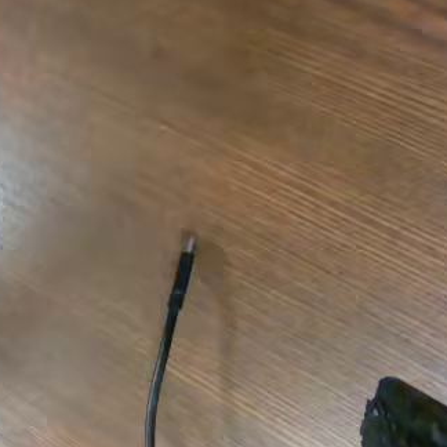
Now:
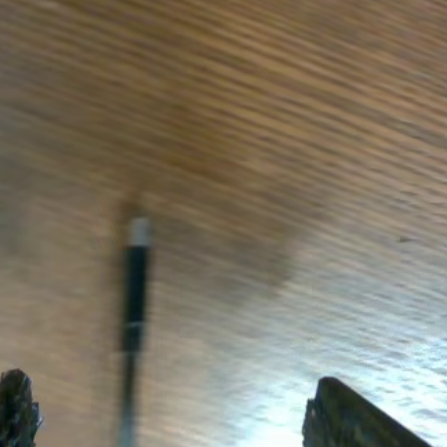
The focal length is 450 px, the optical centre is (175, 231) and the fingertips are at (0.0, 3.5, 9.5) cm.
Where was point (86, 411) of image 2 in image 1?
[144, 354]
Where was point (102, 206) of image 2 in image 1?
[172, 232]
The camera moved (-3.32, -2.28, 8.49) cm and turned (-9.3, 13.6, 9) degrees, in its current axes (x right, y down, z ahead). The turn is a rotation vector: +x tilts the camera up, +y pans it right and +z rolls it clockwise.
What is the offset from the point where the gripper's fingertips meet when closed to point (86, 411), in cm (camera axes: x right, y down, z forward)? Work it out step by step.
In image 1: (144, 354)
Lens distortion: small
With the camera's turn undone = (144, 354) rotated by (9.3, -13.6, -9) degrees = (50, 293)
Shift in y = 293 − 411 = -118 px
Pixels from centre = 293 − 231 = 62 px
Depth = (focal length × move down − pixels from centre × move ahead) ÷ shift = (450 × (-2.28) − 62 × 8.49) ÷ (-118) = (-1026 − 526.38) ÷ (-118) = -1552.38 ÷ (-118) = 13.2 cm
Right of the camera = (x − centre x) × depth ÷ focal length = (86 − 175) × 13.2 ÷ 450 = -2.6 cm
Down from the camera = (y − centre y) × depth ÷ focal length = (411 − 231) × 13.2 ÷ 450 = 5.3 cm
From the fingertips = (right, down, depth) − fingertips = (-2.6, 5.3, 13.2) − (0.0, 3.5, 9.5) = (-2.6, 1.8, 3.7) cm
Between the fingers? no
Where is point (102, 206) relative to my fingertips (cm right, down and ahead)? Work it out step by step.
In image 1: (172, 232)
Lens distortion: small
With the camera's turn undone = (172, 232) rotated by (9.3, -13.6, -9) degrees = (57, 166)
Shift in x = 57 − 102 = -45 px
Pixels from centre = 57 − 175 = -118 px
Depth = (focal length × move right − pixels from centre × move ahead) ÷ shift = (450 × (-3.32) − (-118) × 8.49) ÷ (-45) = (-1494 − (-1001.82)) ÷ (-45) = -492.18 ÷ (-45) = 10.9 cm
Right of the camera = (x − centre x) × depth ÷ focal length = (102 − 175) × 10.9 ÷ 450 = -1.8 cm
Down from the camera = (y − centre y) × depth ÷ focal length = (206 − 231) × 10.9 ÷ 450 = -0.6 cm
From the fingertips = (right, down, depth) − fingertips = (-1.8, -0.6, 10.9) − (0.0, 3.5, 9.5) = (-1.8, -4.1, 1.4) cm
Between the fingers? no
